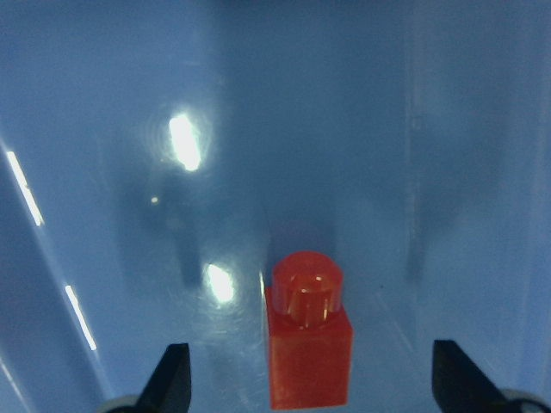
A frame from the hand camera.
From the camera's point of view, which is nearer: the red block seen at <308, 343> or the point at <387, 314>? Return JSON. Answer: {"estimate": "red block seen at <308, 343>"}
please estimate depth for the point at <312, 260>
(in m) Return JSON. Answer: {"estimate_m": 0.161}
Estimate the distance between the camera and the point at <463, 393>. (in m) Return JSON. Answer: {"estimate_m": 0.112}
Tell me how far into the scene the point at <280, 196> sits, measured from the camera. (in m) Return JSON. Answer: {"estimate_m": 0.161}
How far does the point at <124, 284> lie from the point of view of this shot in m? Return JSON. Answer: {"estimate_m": 0.172}
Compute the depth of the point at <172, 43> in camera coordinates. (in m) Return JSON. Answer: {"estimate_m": 0.129}
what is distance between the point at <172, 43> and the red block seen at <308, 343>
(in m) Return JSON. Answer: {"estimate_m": 0.114}
